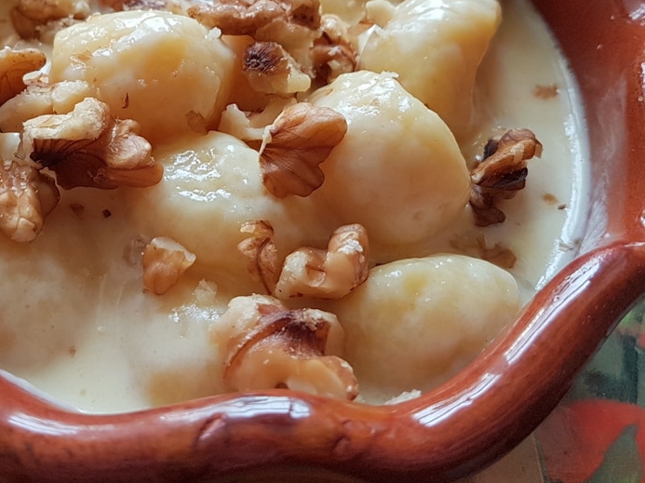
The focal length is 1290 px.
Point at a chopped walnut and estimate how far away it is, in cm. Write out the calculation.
Pixel: (283, 348)
Endpoints: (215, 325), (354, 373)
Span in pixels = √((354 - 215)² + (373 - 325)²) = 147 px
Actual span ≈ 2.2 cm
Depth = focal length · actual span / span in pixels = 1290 · 2.2 / 147 = 19.3 cm
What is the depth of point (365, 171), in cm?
21.5
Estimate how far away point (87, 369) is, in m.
0.210
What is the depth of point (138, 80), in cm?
22.0
